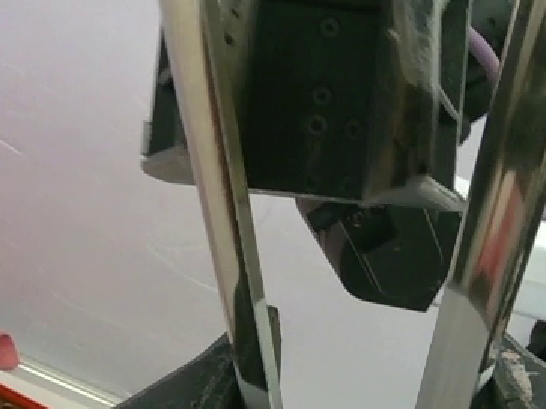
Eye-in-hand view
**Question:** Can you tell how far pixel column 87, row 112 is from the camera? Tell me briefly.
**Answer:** 65.8 centimeters or so.

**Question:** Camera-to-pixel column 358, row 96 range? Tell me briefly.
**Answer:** Approximately 16.6 centimeters.

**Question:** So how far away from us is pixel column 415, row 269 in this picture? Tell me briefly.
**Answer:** Its depth is about 27.0 centimeters.

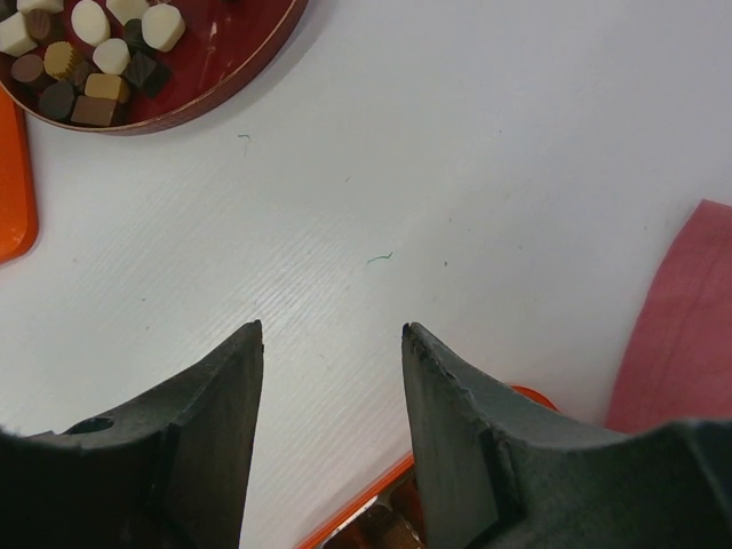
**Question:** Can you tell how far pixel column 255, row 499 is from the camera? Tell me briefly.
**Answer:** 30.2 centimeters or so.

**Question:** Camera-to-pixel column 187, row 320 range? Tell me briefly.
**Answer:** Approximately 33.3 centimeters.

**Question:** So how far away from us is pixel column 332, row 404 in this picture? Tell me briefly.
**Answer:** Its depth is about 30.4 centimeters.

